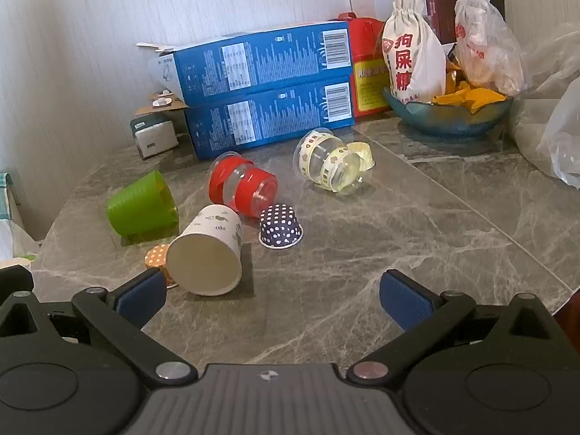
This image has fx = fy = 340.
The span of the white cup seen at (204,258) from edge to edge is 2.6 inches.
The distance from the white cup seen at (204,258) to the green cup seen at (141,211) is 6.1 inches.
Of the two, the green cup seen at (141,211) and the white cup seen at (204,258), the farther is the green cup.
